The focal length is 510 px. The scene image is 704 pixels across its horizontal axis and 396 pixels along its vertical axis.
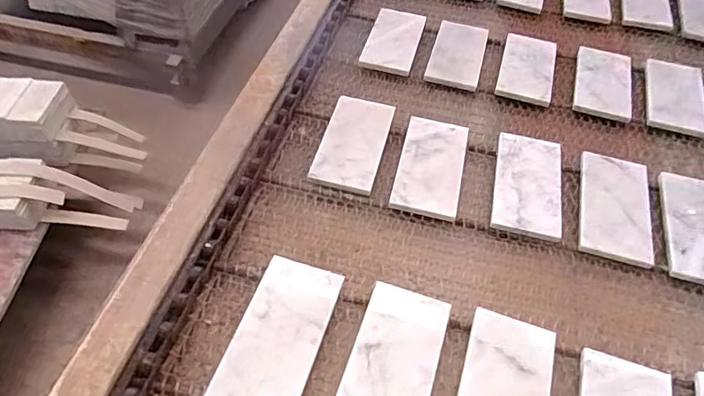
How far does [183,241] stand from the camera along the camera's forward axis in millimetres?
558

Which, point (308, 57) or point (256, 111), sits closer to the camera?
point (256, 111)

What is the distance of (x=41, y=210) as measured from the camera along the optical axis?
1.22 meters

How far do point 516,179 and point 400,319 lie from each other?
0.25 meters

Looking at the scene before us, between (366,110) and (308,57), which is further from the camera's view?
(308,57)

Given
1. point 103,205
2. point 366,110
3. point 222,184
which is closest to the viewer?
point 222,184

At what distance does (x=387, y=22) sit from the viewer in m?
0.85

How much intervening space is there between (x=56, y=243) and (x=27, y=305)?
181 millimetres

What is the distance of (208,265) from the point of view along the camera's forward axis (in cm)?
53.5

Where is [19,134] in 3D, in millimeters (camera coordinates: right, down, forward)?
(-839, -160, 1290)

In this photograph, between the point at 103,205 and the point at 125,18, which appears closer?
the point at 103,205

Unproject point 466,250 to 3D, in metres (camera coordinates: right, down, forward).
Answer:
(0.131, 0.060, 0.581)

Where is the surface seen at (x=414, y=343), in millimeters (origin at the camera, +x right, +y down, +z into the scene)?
(59, 137, 481)

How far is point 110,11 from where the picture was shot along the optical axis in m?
1.69

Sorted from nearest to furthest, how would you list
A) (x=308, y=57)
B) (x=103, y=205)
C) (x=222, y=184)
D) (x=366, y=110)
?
(x=222, y=184) → (x=366, y=110) → (x=308, y=57) → (x=103, y=205)

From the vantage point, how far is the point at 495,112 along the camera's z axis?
2.426 ft

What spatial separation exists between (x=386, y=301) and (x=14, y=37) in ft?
6.86

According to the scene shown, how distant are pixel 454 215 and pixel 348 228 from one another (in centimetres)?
12.4

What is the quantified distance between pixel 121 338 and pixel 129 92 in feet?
5.69

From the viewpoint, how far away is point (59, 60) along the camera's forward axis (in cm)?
199.6

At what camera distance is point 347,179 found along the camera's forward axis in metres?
0.61

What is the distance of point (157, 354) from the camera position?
466 mm

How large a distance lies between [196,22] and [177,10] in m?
0.06
